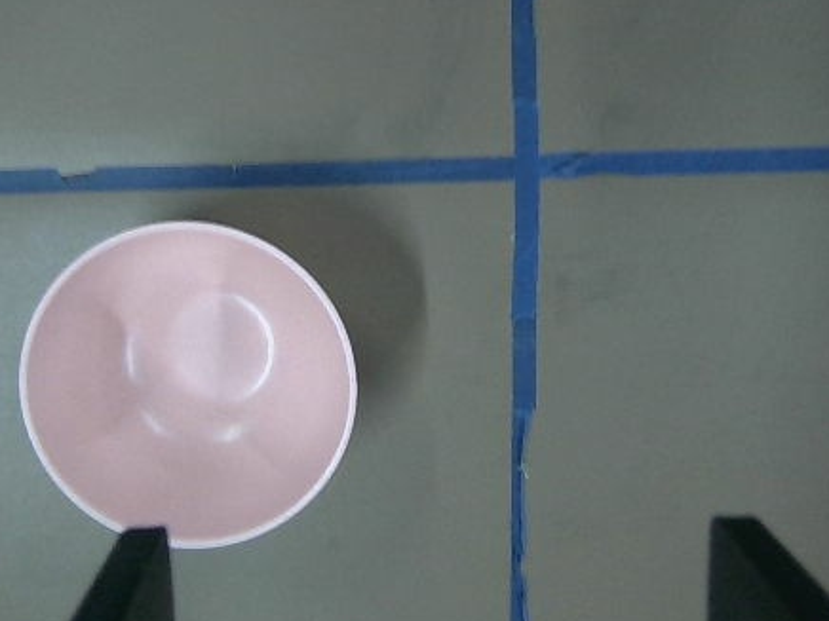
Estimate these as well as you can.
<question>Where's the bowl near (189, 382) relative to the claw, left or right?</question>
<answer>Left.</answer>
<question>From the fingertips, how far forward (along the gripper axis) is the bowl?</question>
<answer>7.8 in.</answer>
